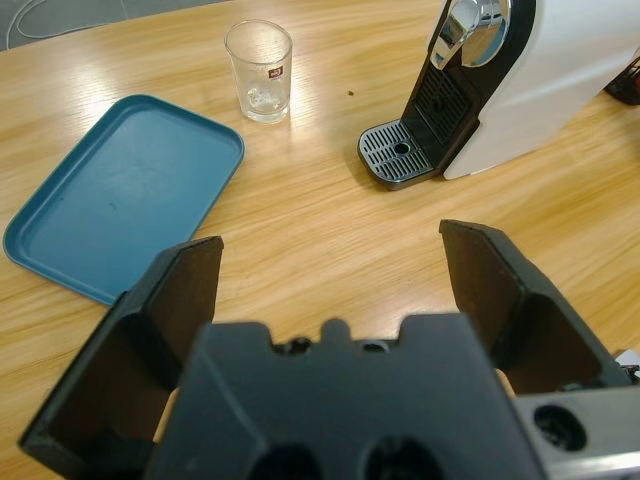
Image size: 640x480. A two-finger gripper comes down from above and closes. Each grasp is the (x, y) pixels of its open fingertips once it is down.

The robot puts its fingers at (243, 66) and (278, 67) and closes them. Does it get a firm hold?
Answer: No

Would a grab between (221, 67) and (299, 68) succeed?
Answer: Yes

